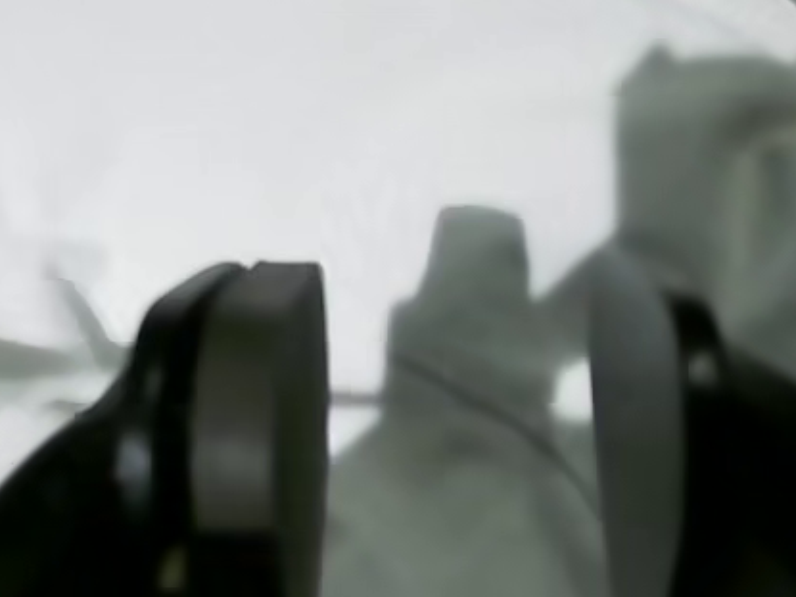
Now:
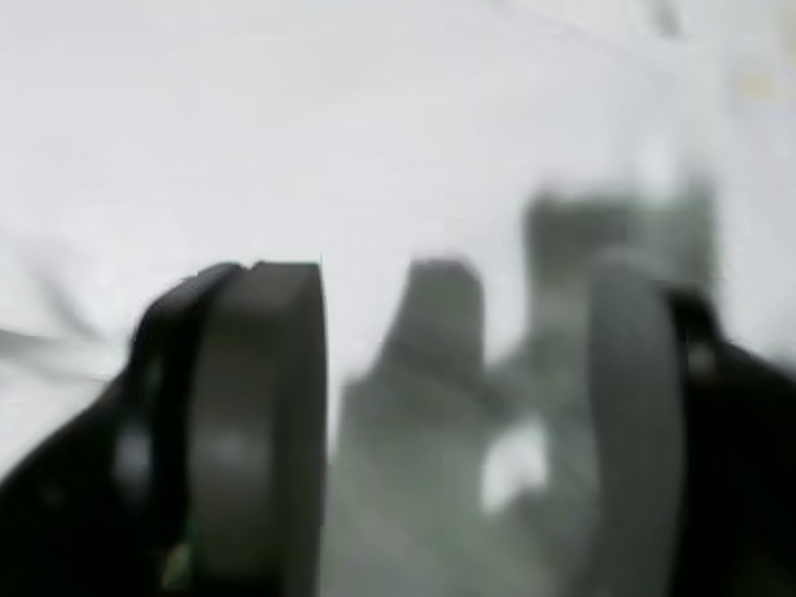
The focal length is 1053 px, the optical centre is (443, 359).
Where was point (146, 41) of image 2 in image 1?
[188, 0]
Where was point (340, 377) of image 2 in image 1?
[395, 396]
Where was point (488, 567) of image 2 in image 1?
out of view
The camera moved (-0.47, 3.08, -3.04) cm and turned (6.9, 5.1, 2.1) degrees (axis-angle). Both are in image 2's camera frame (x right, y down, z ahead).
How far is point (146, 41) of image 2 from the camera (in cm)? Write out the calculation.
In image 1: (188, 0)
Lens distortion: small
Corrected for the turn = (188, 0) rotated by (-6.9, -5.1, -2.1) degrees = (86, 140)
Parallax in y = 140 - 41 = 99 px
Pixels from centre = 140 - 359 = -219 px
Depth = (focal length * move down - pixels from centre * move ahead) / parallax = (1053 * 3.08 - (-219) * (-3.04)) / 99 = (3243.24 - 665.76) / 99 = 2577.48 / 99 = 26.0 cm
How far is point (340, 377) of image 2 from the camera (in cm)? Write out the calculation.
In image 1: (395, 396)
Lens distortion: small
Corrected for the turn = (395, 396) rotated by (-6.9, -5.1, -2.1) degrees = (303, 529)
Parallax in y = 529 - 377 = 152 px
Pixels from centre = 529 - 359 = 170 px
Depth = (focal length * move down - pixels from centre * move ahead) / parallax = (1053 * 3.08 - 170 * (-3.04)) / 152 = (3243.24 - (-516.8)) / 152 = 3760.04 / 152 = 24.7 cm
